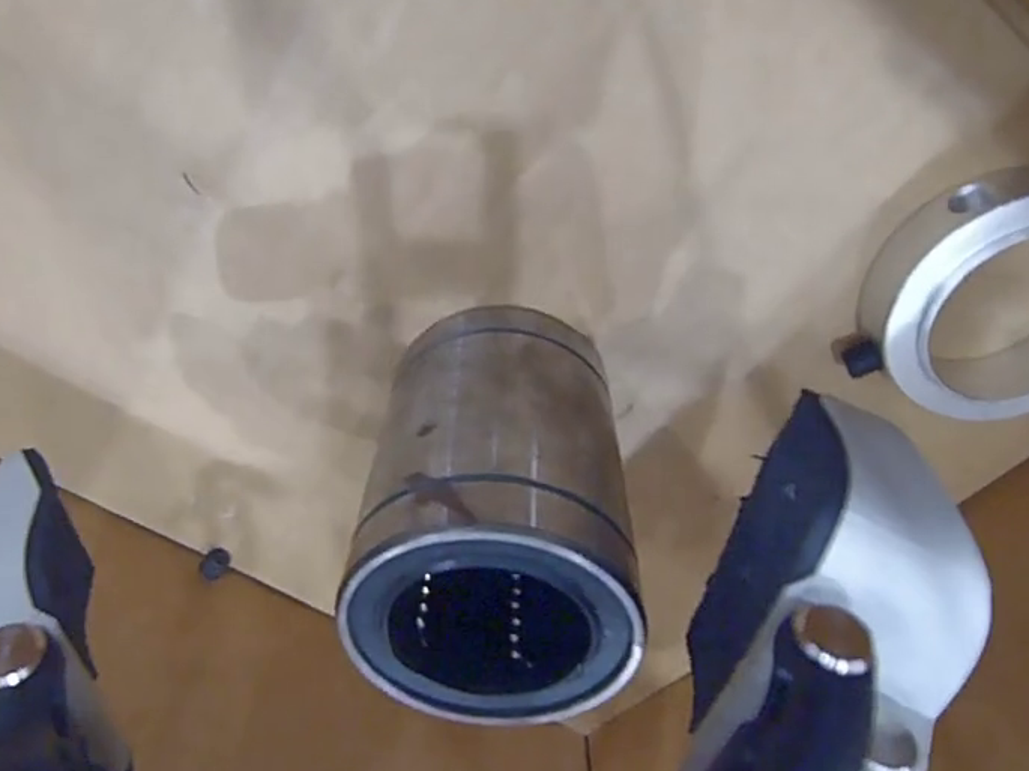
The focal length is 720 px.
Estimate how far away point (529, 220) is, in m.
0.144
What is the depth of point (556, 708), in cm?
13.0
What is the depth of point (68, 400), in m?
0.186
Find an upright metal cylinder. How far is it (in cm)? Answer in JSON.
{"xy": [485, 507], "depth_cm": 11.4}
